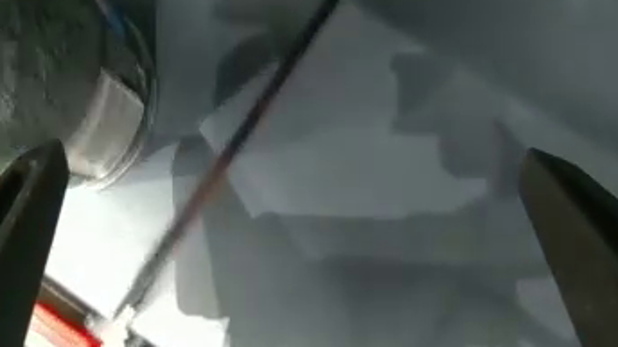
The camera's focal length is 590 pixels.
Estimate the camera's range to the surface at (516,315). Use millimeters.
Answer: I'd estimate 190mm.
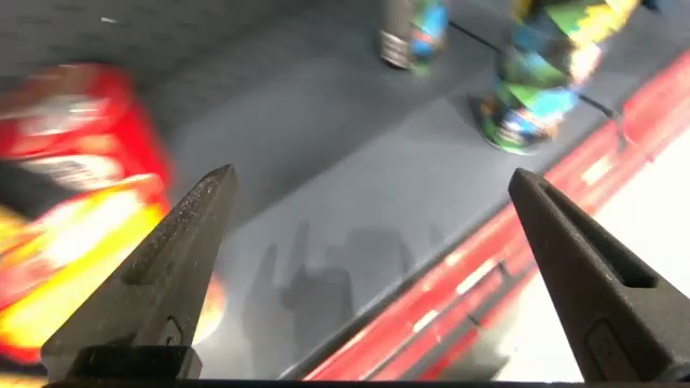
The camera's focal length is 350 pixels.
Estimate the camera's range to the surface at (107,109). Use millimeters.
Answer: I'd estimate 255mm.
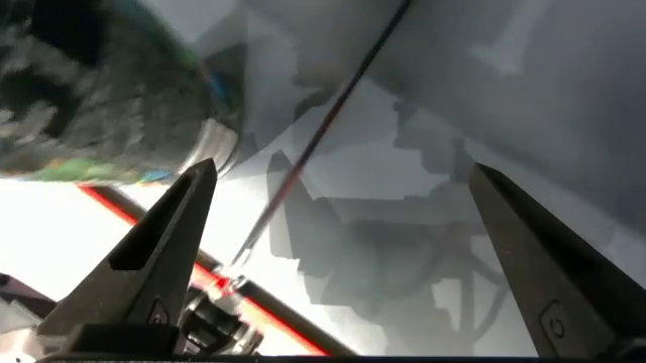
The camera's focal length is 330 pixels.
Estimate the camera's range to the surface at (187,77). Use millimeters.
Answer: I'd estimate 115mm.
